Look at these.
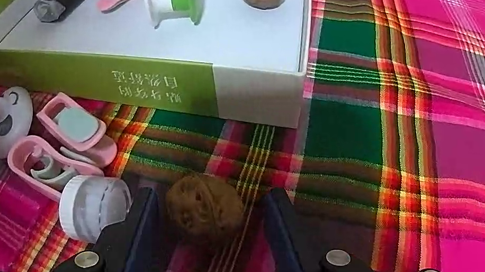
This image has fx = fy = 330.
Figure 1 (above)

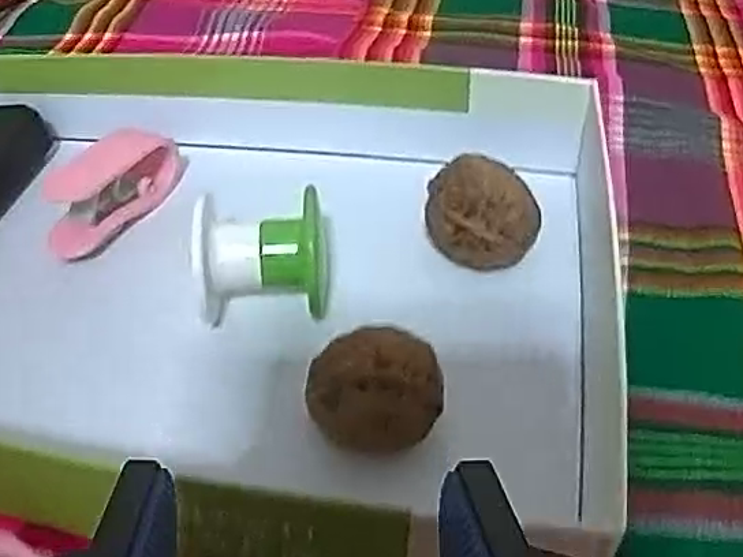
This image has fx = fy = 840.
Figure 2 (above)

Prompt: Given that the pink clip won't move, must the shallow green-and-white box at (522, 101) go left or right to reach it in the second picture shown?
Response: Left.

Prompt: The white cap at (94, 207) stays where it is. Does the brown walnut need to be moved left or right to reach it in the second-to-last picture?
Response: Left.

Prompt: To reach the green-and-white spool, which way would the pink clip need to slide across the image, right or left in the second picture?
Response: Right.

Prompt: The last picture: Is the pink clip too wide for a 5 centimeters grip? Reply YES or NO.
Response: NO.

